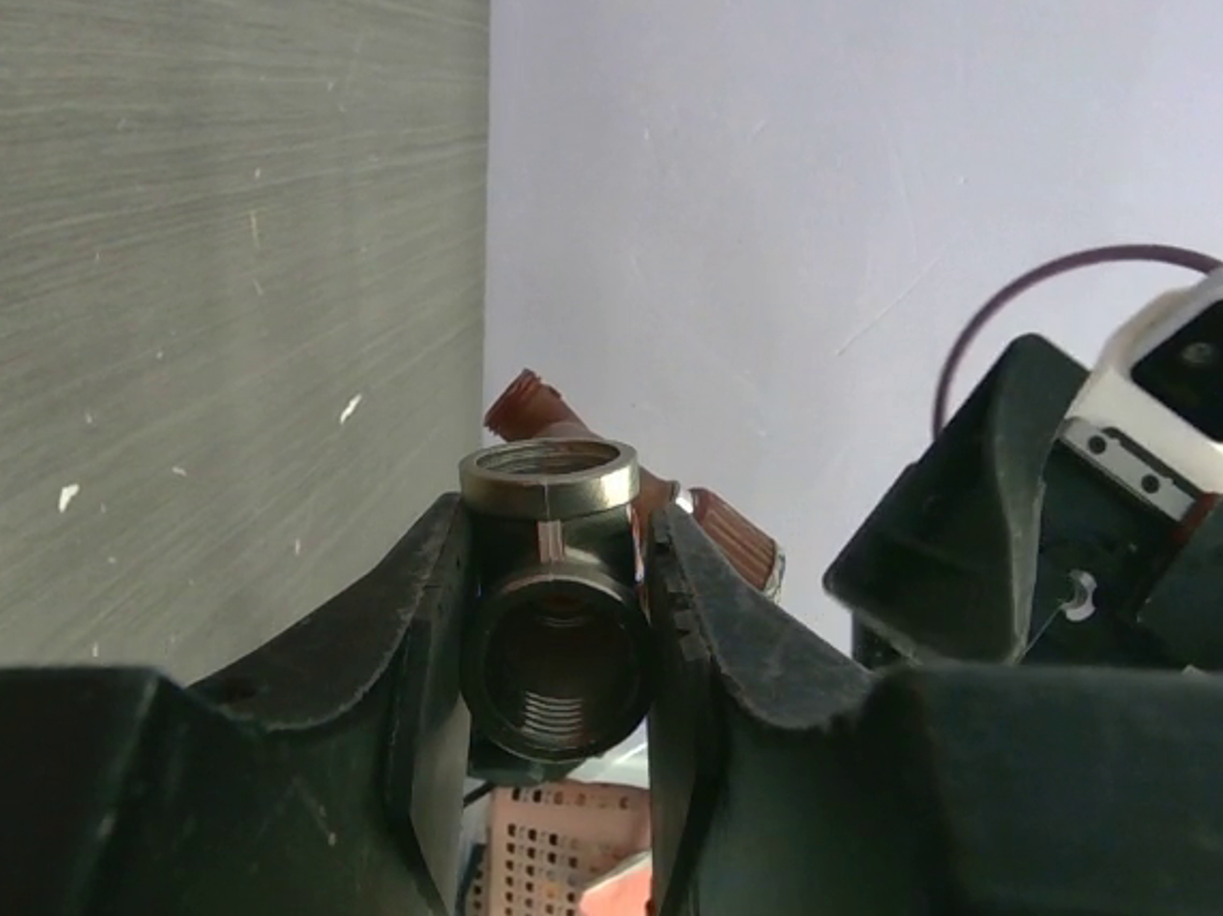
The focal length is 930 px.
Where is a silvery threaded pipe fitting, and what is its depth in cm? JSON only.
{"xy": [556, 627], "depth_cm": 12.0}
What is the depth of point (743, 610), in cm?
9.7
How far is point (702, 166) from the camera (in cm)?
75.1
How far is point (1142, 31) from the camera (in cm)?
66.6
